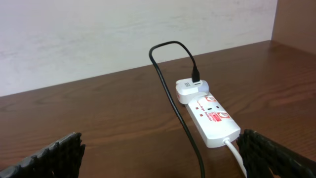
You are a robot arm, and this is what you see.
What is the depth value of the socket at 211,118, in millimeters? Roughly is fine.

It's 294 mm away.

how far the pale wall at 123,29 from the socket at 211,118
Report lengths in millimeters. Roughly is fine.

Estimated: 422 mm.

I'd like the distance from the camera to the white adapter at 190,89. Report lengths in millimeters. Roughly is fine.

336 mm or so.

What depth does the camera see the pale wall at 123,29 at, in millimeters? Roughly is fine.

Its depth is about 551 mm.

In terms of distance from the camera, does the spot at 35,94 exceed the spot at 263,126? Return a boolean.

True

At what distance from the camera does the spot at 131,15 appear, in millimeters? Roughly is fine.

It's roughly 532 mm from the lens.

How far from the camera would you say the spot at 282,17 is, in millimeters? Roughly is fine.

That's 580 mm.

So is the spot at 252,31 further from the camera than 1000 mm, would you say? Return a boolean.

False

